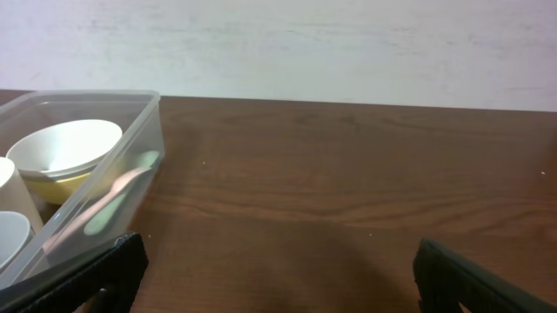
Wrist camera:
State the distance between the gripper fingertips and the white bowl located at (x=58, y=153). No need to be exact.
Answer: 15in in a straight line.
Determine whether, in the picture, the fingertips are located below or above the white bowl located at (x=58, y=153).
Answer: In the picture, the fingertips are below the white bowl located at (x=58, y=153).
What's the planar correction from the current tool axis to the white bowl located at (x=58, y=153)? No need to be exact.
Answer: Shift 11in left and 3in down.
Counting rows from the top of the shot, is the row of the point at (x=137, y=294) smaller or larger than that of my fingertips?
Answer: The row number is larger for the point at (x=137, y=294).
